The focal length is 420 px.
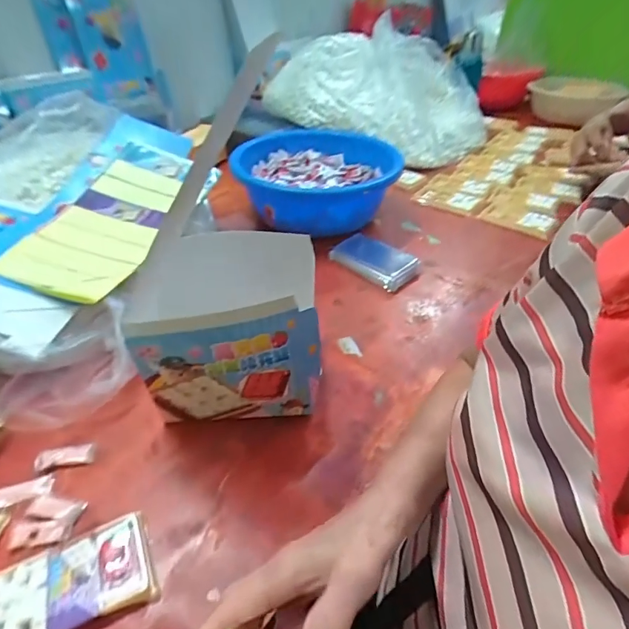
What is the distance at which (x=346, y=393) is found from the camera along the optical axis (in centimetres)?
49.8

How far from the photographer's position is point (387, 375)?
1.720 feet

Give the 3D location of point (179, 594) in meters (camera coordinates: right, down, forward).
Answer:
(-0.108, 0.225, 0.336)

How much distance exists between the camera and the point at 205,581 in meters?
0.35

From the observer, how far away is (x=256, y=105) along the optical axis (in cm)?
100.9

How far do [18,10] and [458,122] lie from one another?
3.387 feet

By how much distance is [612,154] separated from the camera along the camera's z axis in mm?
880

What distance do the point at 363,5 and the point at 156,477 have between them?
5.000ft

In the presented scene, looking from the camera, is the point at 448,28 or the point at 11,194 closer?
the point at 11,194

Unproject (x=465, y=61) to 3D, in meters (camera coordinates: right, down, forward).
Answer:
(0.479, -0.804, 1.325)

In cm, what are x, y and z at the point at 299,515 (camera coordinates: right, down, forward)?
(-1.4, 18.8, 39.0)

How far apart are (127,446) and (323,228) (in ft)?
1.55

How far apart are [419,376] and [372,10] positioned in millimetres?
1420

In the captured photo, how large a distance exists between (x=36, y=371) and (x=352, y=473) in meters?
0.39

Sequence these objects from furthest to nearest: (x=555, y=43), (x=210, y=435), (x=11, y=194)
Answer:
(x=555, y=43) → (x=11, y=194) → (x=210, y=435)

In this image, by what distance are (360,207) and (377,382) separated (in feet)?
1.12

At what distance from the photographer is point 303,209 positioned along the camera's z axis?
2.291ft

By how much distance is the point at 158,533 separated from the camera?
37.0 cm

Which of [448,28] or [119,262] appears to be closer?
[119,262]

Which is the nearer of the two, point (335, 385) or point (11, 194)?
point (335, 385)

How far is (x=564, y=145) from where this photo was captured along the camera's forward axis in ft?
3.81

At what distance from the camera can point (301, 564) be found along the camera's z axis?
257mm

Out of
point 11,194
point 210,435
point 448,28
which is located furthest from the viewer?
point 448,28
